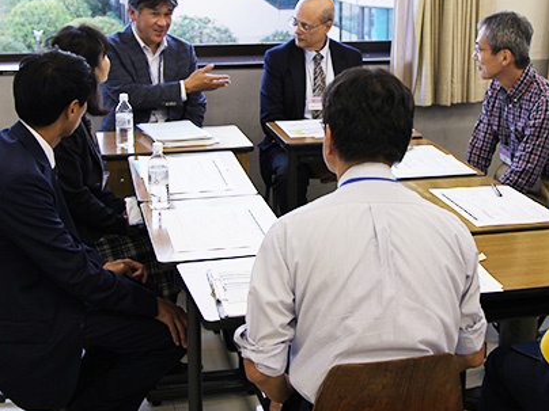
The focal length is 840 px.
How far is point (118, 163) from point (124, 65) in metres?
0.78

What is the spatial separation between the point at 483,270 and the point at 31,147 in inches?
52.0

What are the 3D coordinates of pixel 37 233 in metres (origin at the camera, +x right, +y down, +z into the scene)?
(-0.63, 0.08, 2.26)

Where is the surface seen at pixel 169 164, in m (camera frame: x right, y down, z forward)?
(-0.42, -0.16, 3.37)

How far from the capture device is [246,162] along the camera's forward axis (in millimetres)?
3742

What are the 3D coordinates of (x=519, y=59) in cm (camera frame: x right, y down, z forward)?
(105, -63, 356)

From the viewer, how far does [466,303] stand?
5.90ft

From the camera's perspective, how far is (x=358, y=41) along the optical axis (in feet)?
17.1

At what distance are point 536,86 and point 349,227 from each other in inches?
87.6

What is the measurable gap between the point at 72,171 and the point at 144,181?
0.29 m

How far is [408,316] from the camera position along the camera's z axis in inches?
64.9

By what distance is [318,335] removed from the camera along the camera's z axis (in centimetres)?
168

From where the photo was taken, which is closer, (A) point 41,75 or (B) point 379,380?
(B) point 379,380

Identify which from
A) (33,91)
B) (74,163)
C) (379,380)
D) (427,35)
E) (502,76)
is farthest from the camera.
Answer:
(427,35)

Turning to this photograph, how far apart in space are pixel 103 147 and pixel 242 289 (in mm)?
1687

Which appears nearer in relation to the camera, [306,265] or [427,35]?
[306,265]

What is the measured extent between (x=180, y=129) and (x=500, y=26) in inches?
58.9

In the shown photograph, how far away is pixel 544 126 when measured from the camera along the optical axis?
11.4ft

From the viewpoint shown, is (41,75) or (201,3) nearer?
(41,75)

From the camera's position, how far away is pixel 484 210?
2.88 m

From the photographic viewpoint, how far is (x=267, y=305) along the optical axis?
1693 millimetres

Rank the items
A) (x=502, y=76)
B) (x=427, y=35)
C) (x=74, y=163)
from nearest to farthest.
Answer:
(x=74, y=163) → (x=502, y=76) → (x=427, y=35)

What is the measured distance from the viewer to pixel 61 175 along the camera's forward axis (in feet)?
9.88
